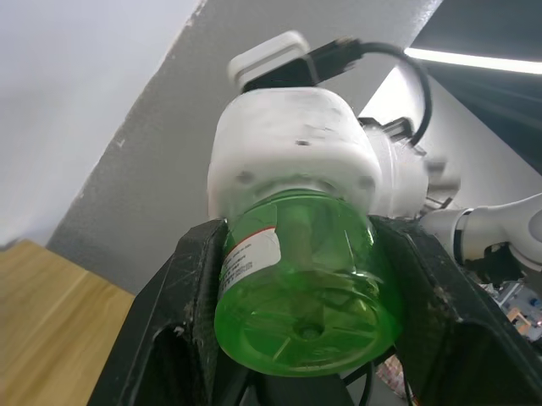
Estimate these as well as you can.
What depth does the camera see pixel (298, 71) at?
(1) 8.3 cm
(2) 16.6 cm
2
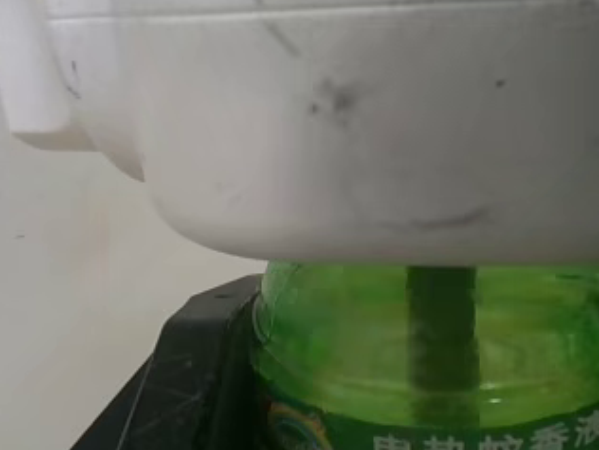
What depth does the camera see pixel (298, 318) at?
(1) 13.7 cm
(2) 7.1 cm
2
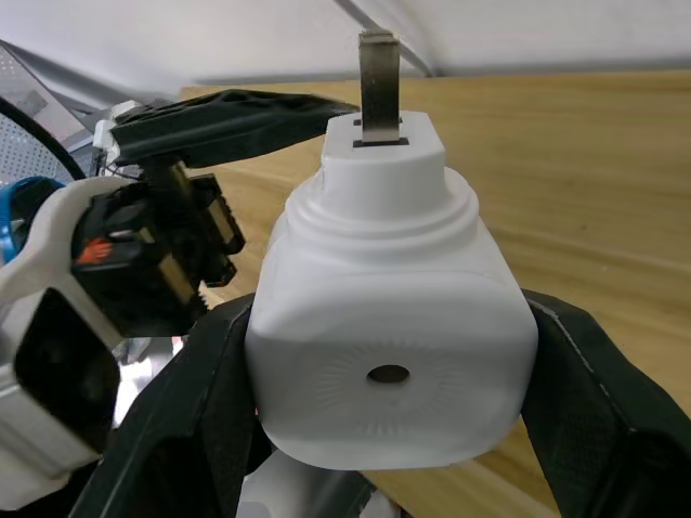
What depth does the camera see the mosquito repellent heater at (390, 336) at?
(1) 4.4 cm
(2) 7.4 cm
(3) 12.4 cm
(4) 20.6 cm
2
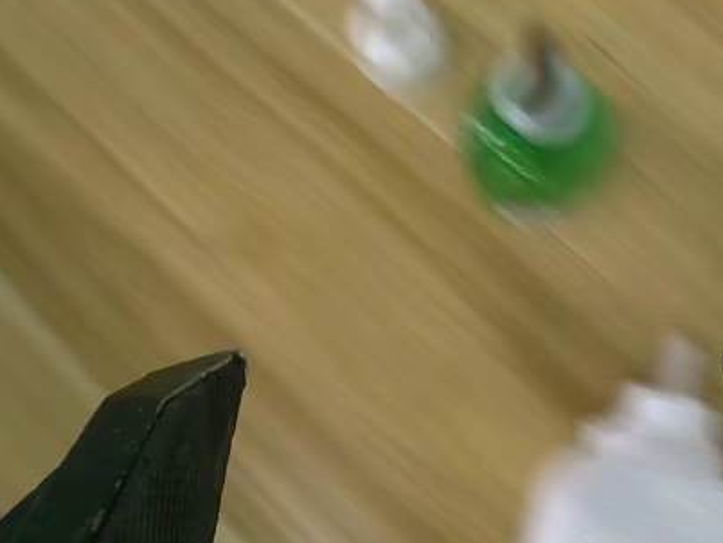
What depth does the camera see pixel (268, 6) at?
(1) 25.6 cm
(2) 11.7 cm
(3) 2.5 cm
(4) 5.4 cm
1
